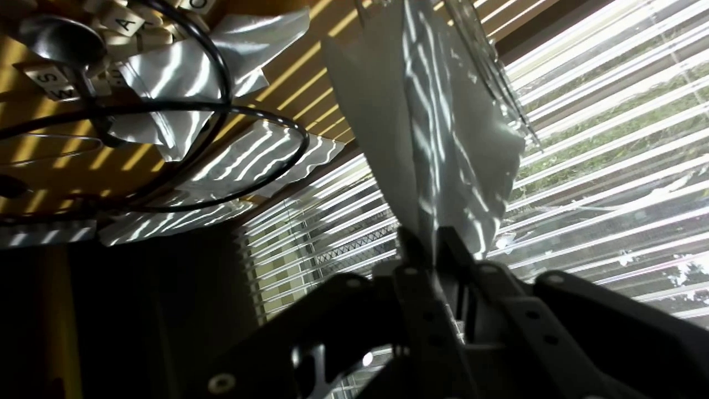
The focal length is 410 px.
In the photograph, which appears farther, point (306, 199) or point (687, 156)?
point (306, 199)

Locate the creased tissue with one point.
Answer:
(432,122)

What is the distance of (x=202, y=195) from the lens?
55.6 cm

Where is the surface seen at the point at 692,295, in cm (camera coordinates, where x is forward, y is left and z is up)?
(38.4, -31.5, -8.8)

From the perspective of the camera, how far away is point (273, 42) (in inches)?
11.82

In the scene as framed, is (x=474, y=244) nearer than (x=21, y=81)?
Yes

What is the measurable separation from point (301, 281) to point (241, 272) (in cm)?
15.5

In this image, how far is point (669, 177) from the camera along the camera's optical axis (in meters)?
0.388

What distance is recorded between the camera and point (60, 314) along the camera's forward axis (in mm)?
802

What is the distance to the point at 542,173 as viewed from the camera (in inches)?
17.81

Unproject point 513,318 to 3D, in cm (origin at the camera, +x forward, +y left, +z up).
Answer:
(9.6, -3.7, -2.8)

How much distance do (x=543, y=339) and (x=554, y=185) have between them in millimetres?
402

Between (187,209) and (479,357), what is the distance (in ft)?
1.780

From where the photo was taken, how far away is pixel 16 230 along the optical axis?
0.484m

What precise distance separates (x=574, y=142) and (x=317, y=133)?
291 millimetres

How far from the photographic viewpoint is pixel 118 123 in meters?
0.331

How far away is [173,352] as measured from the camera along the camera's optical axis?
90.5cm

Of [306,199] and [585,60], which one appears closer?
[585,60]
